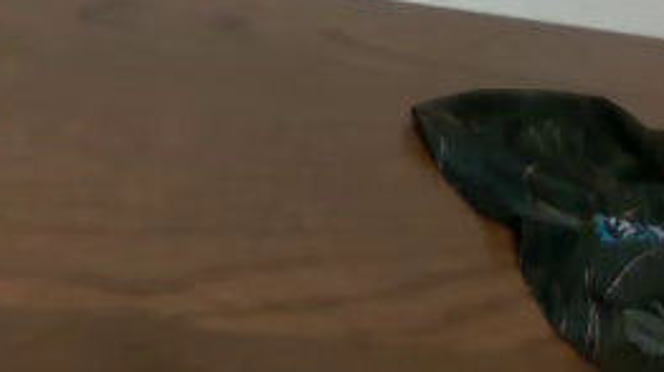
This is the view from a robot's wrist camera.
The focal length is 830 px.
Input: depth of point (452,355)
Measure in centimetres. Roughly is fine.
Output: ~36 cm.
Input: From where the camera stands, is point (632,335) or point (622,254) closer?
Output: Point (632,335).
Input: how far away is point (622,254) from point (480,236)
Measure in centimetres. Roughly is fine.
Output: ~6 cm.
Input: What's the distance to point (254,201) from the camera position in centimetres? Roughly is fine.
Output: ~40 cm.
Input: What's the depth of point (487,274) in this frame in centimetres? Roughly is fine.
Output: ~41 cm.
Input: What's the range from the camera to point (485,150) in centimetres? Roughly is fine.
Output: ~47 cm.
